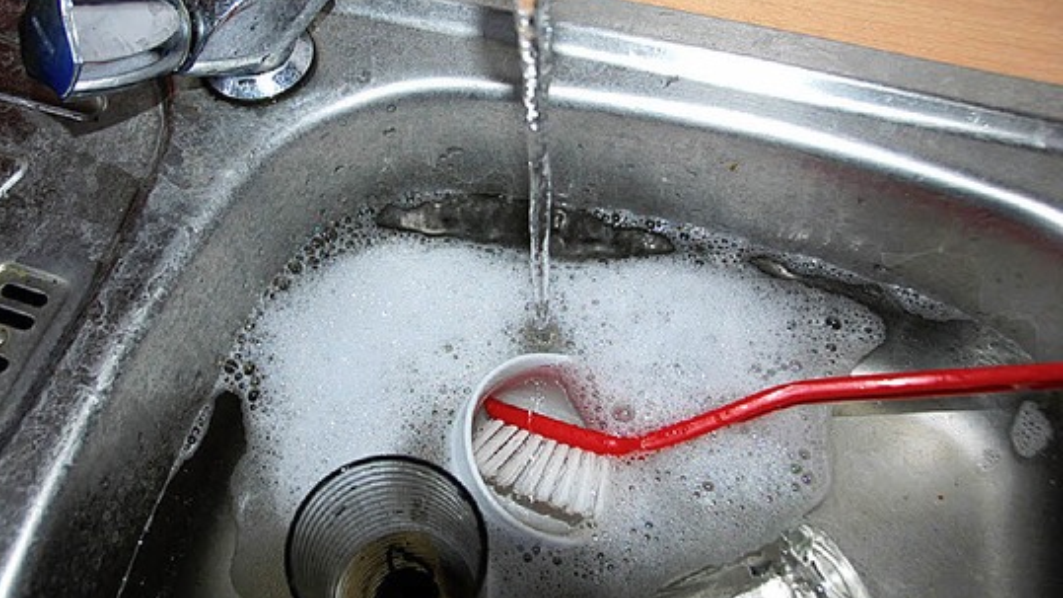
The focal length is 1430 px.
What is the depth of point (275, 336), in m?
0.573
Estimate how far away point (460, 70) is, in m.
0.558
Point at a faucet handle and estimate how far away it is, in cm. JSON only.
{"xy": [99, 30], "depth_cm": 45.7}
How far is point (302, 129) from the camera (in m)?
0.552
